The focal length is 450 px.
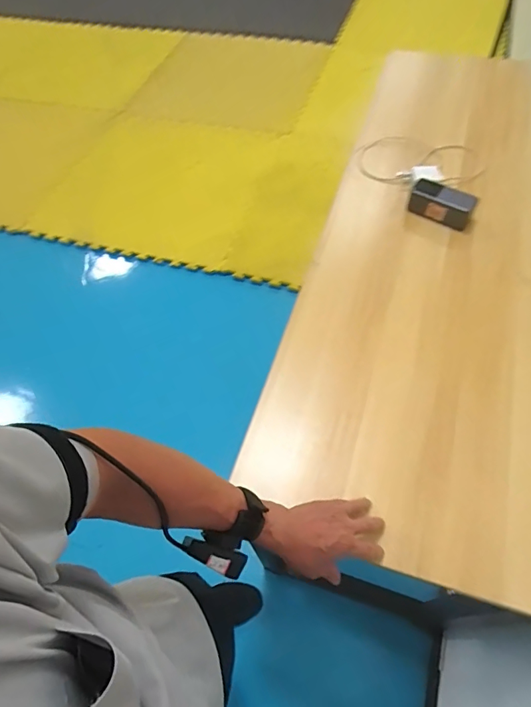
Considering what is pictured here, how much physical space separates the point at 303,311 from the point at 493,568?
1.631ft

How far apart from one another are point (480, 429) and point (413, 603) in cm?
70.2

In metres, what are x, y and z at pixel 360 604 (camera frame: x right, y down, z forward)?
(0.258, 0.684, 1.194)

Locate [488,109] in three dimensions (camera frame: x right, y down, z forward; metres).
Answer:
(0.593, -0.650, 1.219)

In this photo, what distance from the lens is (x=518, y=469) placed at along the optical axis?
2.197 ft

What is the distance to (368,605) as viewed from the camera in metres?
1.19

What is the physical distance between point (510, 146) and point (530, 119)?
0.16m

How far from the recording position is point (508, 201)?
98.8 centimetres

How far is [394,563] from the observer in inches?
23.26

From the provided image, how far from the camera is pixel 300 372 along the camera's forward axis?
757mm

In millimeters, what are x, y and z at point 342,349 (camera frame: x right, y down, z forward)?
(134, -6, 780)

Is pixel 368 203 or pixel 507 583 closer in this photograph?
pixel 507 583

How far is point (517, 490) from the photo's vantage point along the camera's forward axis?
0.65m

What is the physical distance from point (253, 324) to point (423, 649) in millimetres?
1259

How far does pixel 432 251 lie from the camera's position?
35.68 inches

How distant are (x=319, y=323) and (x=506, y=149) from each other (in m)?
0.72

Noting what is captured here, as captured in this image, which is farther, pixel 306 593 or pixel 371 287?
pixel 306 593

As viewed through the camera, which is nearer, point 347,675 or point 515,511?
point 515,511

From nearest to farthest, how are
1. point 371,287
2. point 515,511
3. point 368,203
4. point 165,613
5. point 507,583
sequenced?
1. point 165,613
2. point 507,583
3. point 515,511
4. point 371,287
5. point 368,203

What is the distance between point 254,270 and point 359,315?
1.15 metres

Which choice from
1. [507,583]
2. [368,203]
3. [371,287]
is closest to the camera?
[507,583]

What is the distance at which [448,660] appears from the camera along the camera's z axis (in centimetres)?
105.0

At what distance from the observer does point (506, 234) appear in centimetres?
92.9
